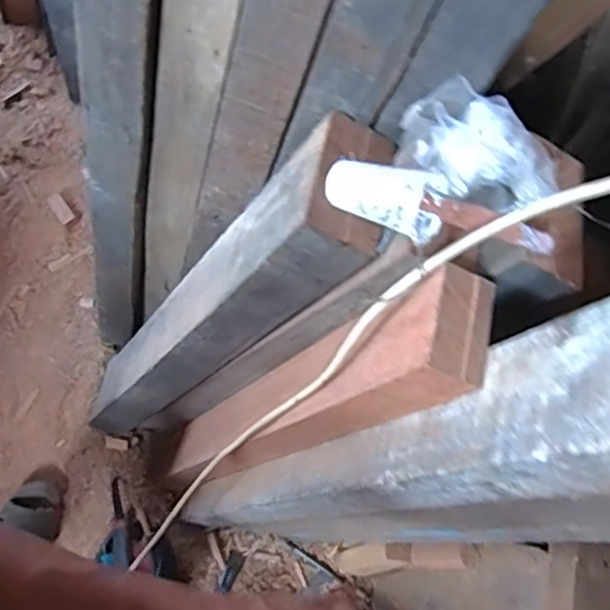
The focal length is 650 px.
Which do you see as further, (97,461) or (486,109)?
(97,461)

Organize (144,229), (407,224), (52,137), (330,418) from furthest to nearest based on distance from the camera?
(52,137) > (144,229) > (330,418) > (407,224)

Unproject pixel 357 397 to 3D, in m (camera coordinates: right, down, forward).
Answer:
(0.051, 0.090, 0.638)

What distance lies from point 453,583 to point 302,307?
641 millimetres

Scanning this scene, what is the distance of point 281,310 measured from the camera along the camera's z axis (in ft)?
2.515

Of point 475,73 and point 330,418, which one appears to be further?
point 330,418

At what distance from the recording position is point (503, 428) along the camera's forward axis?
496 mm

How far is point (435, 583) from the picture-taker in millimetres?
1139

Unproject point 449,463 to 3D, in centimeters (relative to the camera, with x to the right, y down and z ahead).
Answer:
(11.9, 13.1, 53.6)

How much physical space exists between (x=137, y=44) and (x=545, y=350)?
1.655ft

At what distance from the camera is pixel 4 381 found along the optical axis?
4.791ft

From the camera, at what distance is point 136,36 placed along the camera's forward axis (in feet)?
2.196

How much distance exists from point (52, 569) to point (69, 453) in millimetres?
988

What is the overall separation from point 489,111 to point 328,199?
159 millimetres

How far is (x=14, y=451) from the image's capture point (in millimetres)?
1383

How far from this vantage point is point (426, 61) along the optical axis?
586 mm

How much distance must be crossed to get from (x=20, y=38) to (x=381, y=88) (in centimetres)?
149.6

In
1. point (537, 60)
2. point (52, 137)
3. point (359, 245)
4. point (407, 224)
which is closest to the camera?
point (407, 224)

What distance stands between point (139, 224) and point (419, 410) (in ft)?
1.934

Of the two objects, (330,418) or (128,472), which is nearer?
(330,418)

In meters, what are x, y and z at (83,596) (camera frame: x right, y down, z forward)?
(-0.154, 0.203, 0.454)

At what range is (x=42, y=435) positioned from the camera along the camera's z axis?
1.392 m

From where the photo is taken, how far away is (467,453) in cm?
52.4
